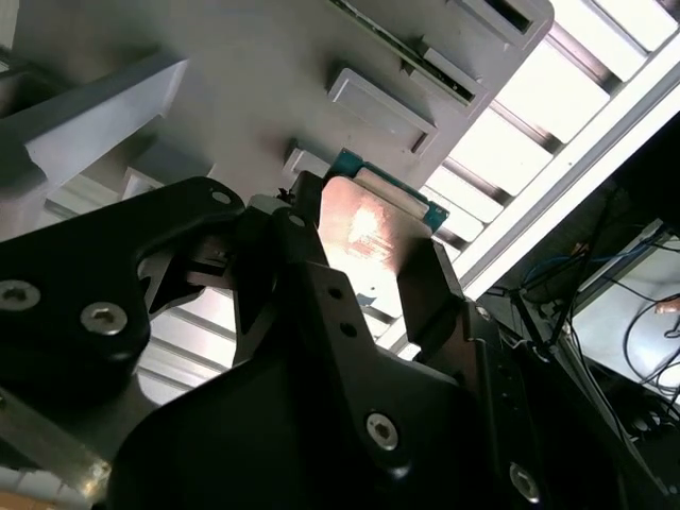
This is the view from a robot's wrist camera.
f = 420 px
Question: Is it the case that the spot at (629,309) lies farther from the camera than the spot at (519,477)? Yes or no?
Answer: yes

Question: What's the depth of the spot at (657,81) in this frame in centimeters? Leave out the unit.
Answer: 21.7

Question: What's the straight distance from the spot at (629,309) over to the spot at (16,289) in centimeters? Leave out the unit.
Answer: 146.5

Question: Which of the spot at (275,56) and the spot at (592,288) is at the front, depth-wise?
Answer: spot at (275,56)

